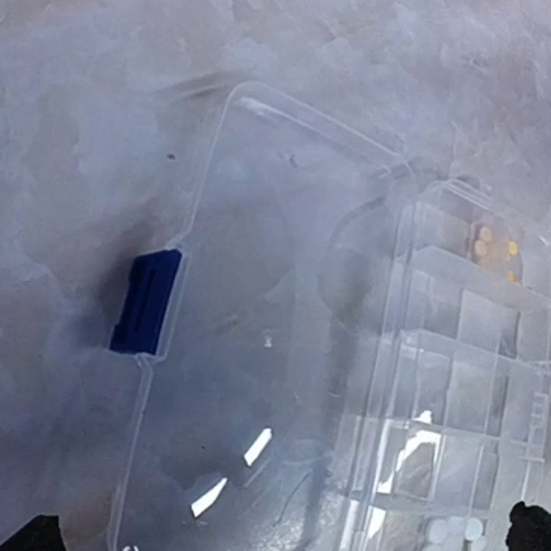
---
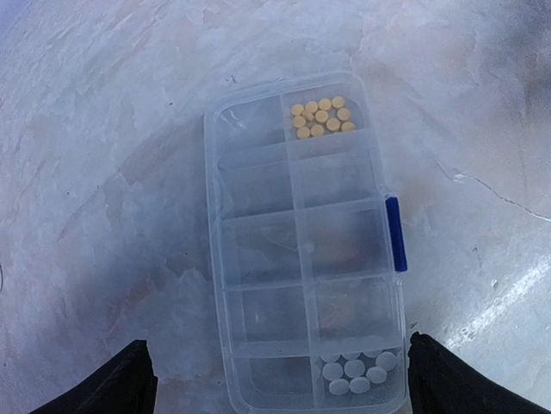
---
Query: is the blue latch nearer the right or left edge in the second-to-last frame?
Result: left
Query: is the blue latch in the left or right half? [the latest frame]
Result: right
